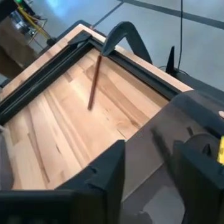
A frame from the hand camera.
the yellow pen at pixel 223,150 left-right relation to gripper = right
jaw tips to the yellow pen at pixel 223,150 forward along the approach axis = 11.6 centimetres
